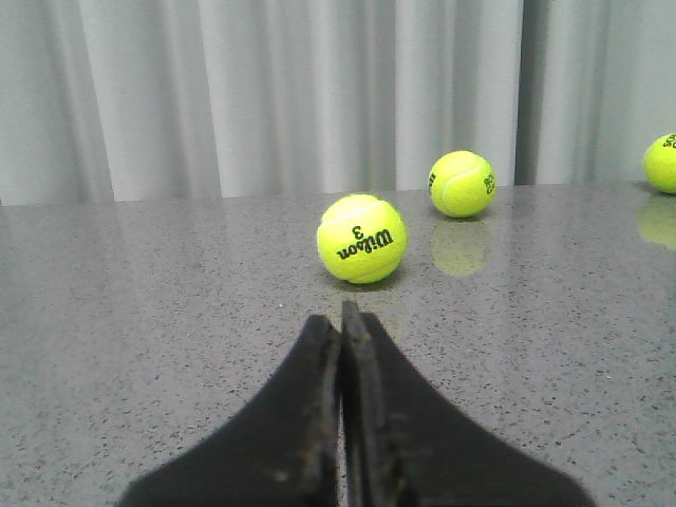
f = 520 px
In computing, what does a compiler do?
It translates source code written by a programmer into a lower-level form, such as machine code, that a computer can run.

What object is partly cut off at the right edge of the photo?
A yellow-green tennis ball

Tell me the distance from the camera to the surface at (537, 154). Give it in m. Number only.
0.656

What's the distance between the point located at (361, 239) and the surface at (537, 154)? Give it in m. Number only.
0.387

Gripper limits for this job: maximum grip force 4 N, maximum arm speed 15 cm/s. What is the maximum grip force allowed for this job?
4 N

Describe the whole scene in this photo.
Three yellow-green tennis balls sit on a speckled grey surface, with the one at the right edge partly cut off. A pale, vertically folded curtain or panel fills the background. A dark gripper reaches in from the bottom of the view.

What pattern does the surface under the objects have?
It has a fine speckled pattern, like granite.

